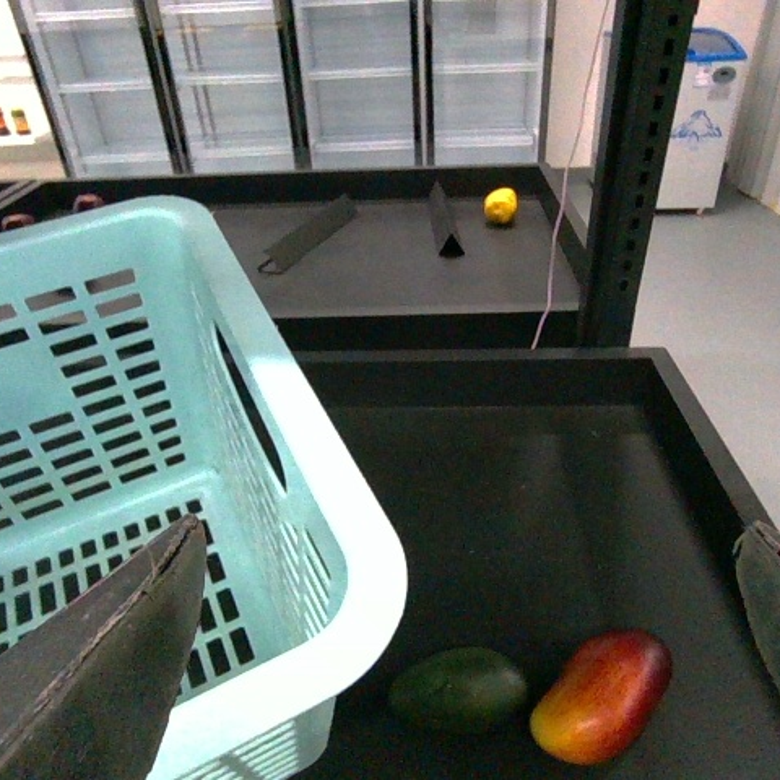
Prompt: Would you need to slide right to line up with the red fruit at pixel (x=597, y=707)?
Response: yes

Prompt: Quick one: in the hand's frame, is the red fruit at pixel (x=597, y=707) up or down from the tool line, and how far (centimetres)? Round it.
Response: 34 centimeters down

Prompt: With 8 centimeters more along my pointing direction, would I still be short of the red fruit at pixel (x=597, y=707)?
Response: yes

